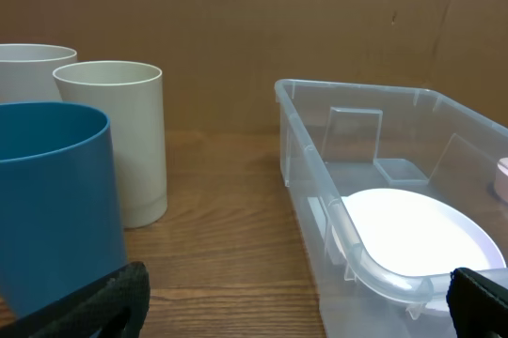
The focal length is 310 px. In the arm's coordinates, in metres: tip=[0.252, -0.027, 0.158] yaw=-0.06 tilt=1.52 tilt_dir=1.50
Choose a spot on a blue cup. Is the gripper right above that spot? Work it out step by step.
Blue cup: pixel (60, 230)
Where the gripper would land: below the image
Offset right in the image ≈ -0.142 m
Offset up in the image ≈ 0.081 m
Image right, in the arm's axes = (cos(yaw), sin(yaw)) = (cos(-0.06), sin(-0.06)) = (0.998, -0.060)
Image up, in the arm's axes = (-sin(yaw), cos(yaw)) = (0.060, 0.998)
Move = offset right * image right + offset up * image up = -0.142 * (0.998, -0.060) + 0.081 * (0.060, 0.998) = (-0.137, 0.089) m
Target = tip + move = (0.252, -0.027) + (-0.137, 0.089) = (0.115, 0.062) m
Distance to move = sqrt((-0.137)^2 + 0.089^2) = 0.163 m
Lined up (within 0.02 m)? 0.163 >= 0.02, so no
